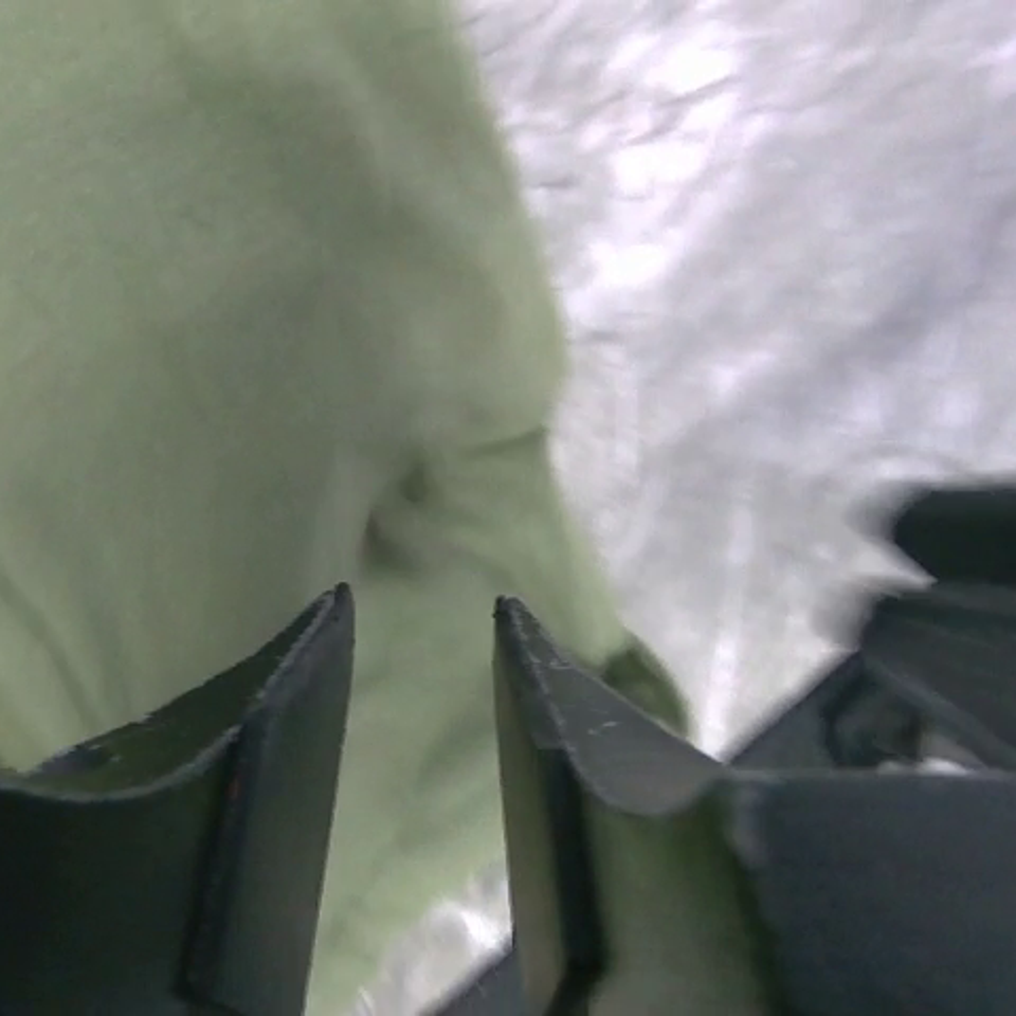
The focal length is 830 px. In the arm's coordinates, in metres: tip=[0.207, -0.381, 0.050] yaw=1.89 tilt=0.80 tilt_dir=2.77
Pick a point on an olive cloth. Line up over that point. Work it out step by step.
Olive cloth: at (172, 339)
Where the gripper would land: (331, 550)
Gap right in the image ≈ -0.031 m
Gap up in the image ≈ 0.046 m
Image right, in the arm's axes = (cos(yaw), sin(yaw)) = (cos(1.89), sin(1.89)) = (-0.314, 0.949)
Image up, in the arm's axes = (-sin(yaw), cos(yaw)) = (-0.949, -0.314)
Move = gap right · image right + gap up · image up = -0.031 · (-0.314, 0.949) + 0.046 · (-0.949, -0.314) = (-0.034, -0.044) m
Target = tip + move = (0.207, -0.381) + (-0.034, -0.044) = (0.173, -0.425) m
Distance to move = √((-0.034)² + (-0.044)²) = 0.056 m
Lined up to begin with (within 0.02 m)? 0.056 ≥ 0.02, so no
